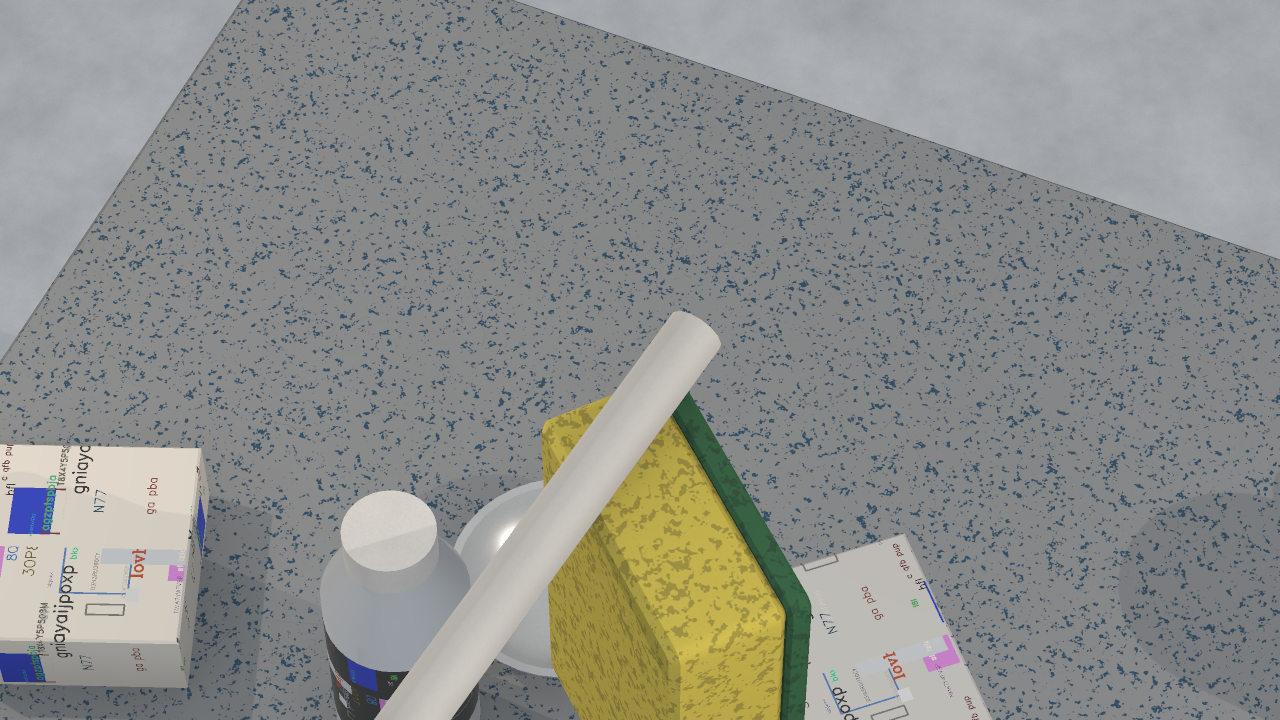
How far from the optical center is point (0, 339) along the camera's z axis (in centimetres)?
251.4

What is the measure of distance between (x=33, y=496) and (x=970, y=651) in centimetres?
32.2

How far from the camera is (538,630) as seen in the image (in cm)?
128.2

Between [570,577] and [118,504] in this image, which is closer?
[570,577]

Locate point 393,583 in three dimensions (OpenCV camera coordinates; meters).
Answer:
(-0.076, 0.069, 1.175)

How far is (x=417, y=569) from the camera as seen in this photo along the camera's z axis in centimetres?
117.4

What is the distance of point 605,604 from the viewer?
2.859ft

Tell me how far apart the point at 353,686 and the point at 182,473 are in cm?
11.7

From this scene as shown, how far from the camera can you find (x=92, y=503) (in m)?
1.282

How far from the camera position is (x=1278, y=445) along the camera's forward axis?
4.361 feet

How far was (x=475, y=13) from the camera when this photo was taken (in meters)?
1.447

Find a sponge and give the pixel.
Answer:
(676, 589)

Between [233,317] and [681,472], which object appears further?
[233,317]

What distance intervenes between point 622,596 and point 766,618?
0.117 ft

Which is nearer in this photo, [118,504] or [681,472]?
[681,472]

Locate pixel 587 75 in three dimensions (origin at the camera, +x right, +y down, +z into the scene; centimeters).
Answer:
(-2.0, -10.7, 142.9)

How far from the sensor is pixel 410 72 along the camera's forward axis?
143.0 centimetres

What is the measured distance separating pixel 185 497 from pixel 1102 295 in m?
0.339
